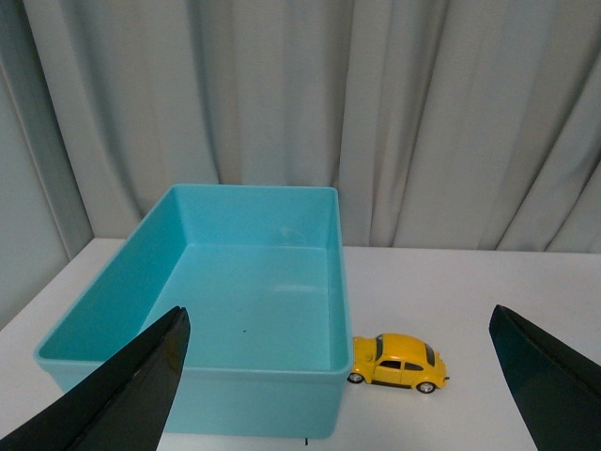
Query: From the tips of the fingers, how far forward along the approach axis is the yellow beetle toy at [394, 361]?
Result: About 16.9 cm.
Query: What's the planar correction from the current tool axis to the yellow beetle toy at [394, 361]?
Result: About 8.2 cm right and 21.7 cm down.
